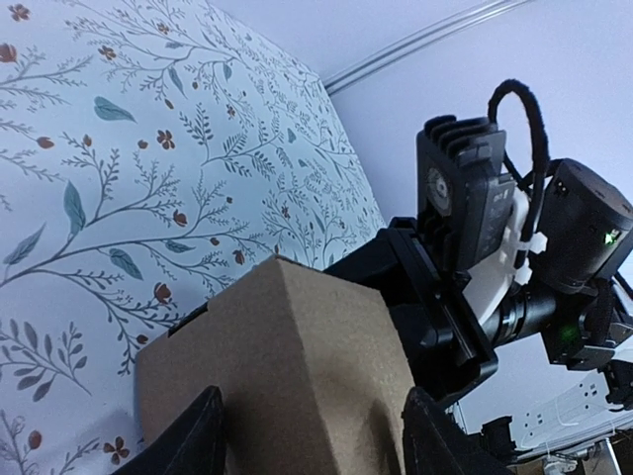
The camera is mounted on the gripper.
1. The box @ (297, 366) — depth?
Depth: 0.09 m.
2. How far into the scene is the point at (420, 63), counting from the camera?
0.65 m, roughly.
3. Depth of the point at (272, 88) from the viewer?
0.42 m or so.
4. Estimate, in the real 3D scene, the distance from the point at (272, 88) to the point at (420, 63).
Around 0.41 m.
5. Could you estimate how far the point at (556, 25) is from the camera?
Approximately 0.51 m.
6. Going by depth from the camera, is the point at (284, 354) the nearer one relative to the point at (117, 240)? Yes or no?
Yes
7. 0.29 m: is the point at (173, 142) farther than that from the camera? Yes or no?
No
